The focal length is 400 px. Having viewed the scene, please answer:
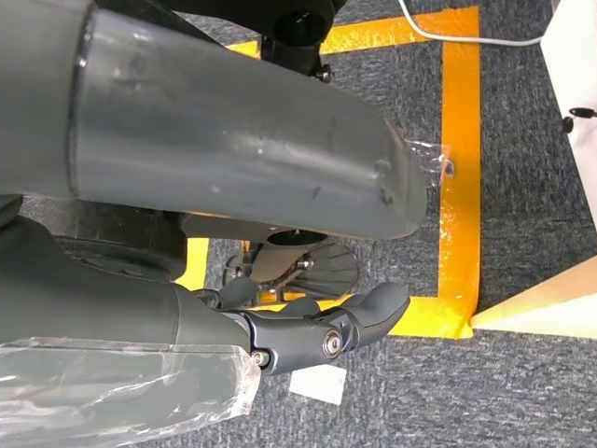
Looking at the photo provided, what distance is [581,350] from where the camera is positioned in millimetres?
541

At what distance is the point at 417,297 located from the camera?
2.059 feet

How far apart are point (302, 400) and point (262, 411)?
71 millimetres

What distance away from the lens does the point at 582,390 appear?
0.529 metres

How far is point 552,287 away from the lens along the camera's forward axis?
20.1 centimetres

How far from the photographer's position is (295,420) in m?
0.630

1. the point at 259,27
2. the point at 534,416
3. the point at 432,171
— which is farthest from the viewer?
the point at 432,171

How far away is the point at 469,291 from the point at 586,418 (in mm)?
212

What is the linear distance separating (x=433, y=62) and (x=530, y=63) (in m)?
0.153

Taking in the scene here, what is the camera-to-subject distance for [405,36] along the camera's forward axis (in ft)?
2.432

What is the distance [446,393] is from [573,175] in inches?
14.81

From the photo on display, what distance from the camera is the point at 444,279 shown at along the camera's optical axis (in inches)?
24.43

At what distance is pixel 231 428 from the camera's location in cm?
65.8

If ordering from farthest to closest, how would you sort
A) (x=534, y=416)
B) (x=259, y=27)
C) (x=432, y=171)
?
(x=432, y=171), (x=534, y=416), (x=259, y=27)

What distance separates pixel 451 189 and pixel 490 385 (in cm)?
29.8

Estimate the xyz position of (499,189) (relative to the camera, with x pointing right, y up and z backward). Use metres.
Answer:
(0.314, 0.055, -0.628)

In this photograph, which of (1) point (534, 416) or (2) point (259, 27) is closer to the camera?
(2) point (259, 27)

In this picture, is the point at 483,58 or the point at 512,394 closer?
the point at 512,394

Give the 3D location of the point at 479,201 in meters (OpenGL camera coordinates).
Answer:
(0.285, 0.036, -0.631)

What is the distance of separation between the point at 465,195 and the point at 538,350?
0.247 m

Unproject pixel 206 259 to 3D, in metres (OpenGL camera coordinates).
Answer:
(-0.172, -0.065, -0.751)

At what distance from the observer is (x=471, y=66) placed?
68.8cm
